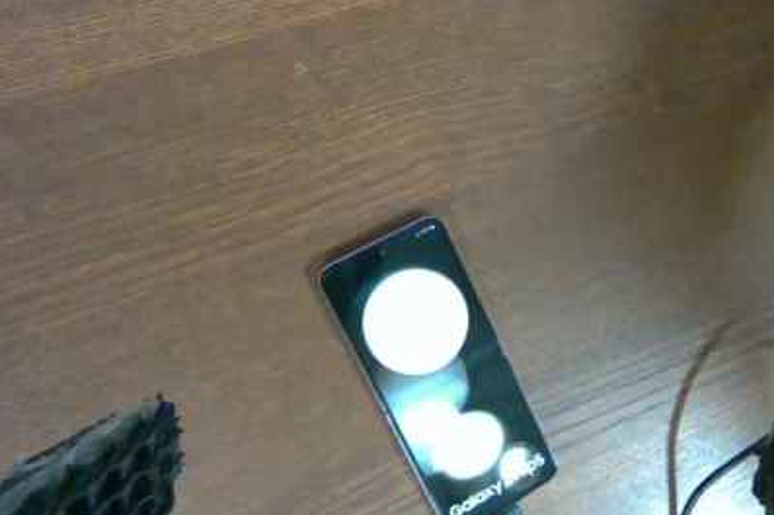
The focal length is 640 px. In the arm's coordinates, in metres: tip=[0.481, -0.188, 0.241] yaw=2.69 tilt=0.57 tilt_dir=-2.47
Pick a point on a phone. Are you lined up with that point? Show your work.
Phone: pixel (396, 287)
Spot straight below the gripper: (354, 312)
Gap right in the image ≈ 0.022 m
Gap up in the image ≈ 0.013 m
Image right, in the arm's axes = (cos(yaw), sin(yaw)) = (cos(2.69), sin(2.69)) = (-0.900, 0.436)
Image up, in the arm's axes = (-sin(yaw), cos(yaw)) = (-0.436, -0.900)
Move = gap right × image right + gap up × image up = 0.022 × (-0.900, 0.436) + 0.013 × (-0.436, -0.900) = (-0.025, -0.002) m
Target = tip + move = (0.481, -0.188) + (-0.025, -0.002) = (0.456, -0.190) m
Distance to move = √((-0.025)² + (-0.002)²) = 0.025 m
Lined up (within 0.02 m)? 0.025 ≥ 0.02, so no
